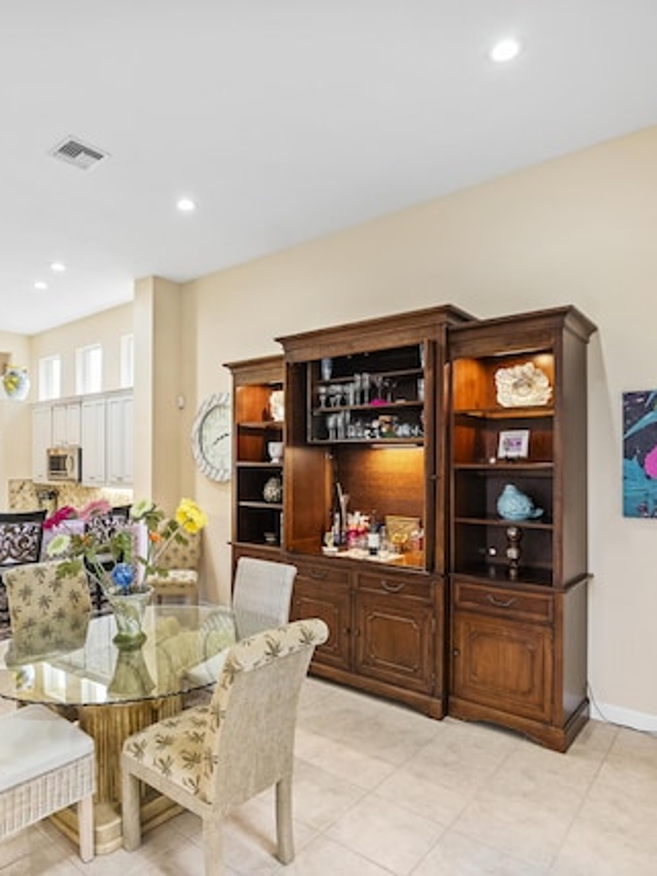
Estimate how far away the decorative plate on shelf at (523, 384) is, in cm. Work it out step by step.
Opposite edges: (494, 384), (552, 384)
Real size ≈ 34.6 cm
Size in pixels = 552 - 494 = 58 px
Focal length ≈ 580 px
Depth = focal length · real size / size in pixels = 580 · 34.6 / 58 = 346.0 cm
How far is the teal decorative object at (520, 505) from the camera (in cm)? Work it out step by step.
Opposite edges: (496, 509), (543, 510)
Real size ≈ 28.0 cm
Size in pixels = √((543 - 496)² + (510 - 509)²) = 47 px
Depth = focal length · real size / size in pixels = 580 · 28.0 / 47 = 345.5 cm
